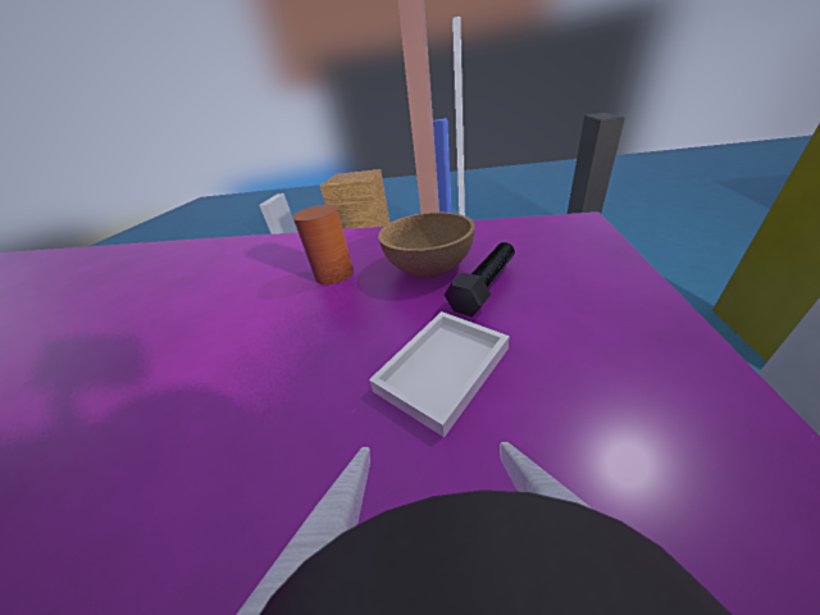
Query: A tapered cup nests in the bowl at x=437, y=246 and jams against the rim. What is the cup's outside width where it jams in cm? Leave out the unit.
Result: 9.1
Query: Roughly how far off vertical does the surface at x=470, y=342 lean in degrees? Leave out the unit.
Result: 88
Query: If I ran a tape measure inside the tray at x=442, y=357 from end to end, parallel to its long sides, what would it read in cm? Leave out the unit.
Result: 7.5
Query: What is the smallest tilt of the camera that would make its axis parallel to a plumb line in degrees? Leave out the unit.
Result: 54
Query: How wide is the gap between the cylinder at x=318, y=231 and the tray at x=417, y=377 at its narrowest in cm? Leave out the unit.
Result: 13.6
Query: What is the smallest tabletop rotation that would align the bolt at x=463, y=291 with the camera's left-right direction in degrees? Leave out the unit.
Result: 55
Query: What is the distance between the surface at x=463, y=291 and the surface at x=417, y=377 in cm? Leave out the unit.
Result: 8.1
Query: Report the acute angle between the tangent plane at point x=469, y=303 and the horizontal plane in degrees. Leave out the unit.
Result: 89
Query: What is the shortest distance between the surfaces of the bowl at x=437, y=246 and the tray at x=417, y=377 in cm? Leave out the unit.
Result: 5.7
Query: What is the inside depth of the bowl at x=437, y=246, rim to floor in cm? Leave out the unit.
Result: 4.1
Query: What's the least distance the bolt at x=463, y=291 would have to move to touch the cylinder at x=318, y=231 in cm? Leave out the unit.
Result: 12.6
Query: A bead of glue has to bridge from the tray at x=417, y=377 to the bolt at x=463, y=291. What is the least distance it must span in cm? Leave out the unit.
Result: 1.6
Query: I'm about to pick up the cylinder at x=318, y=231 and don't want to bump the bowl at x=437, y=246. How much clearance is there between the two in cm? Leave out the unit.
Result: 3.8
